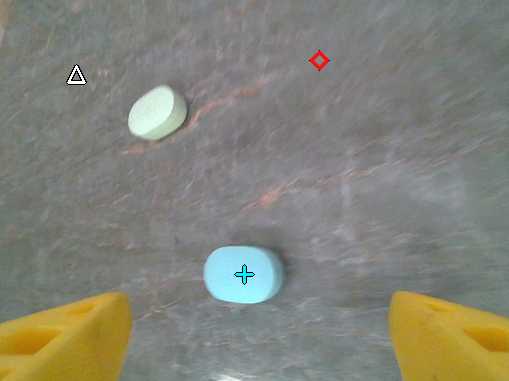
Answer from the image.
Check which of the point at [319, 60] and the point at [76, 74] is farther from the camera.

I think the point at [76, 74].

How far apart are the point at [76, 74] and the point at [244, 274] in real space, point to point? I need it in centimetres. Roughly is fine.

About 36cm, straight-line.

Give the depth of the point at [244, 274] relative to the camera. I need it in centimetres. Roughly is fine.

Approximately 23cm.

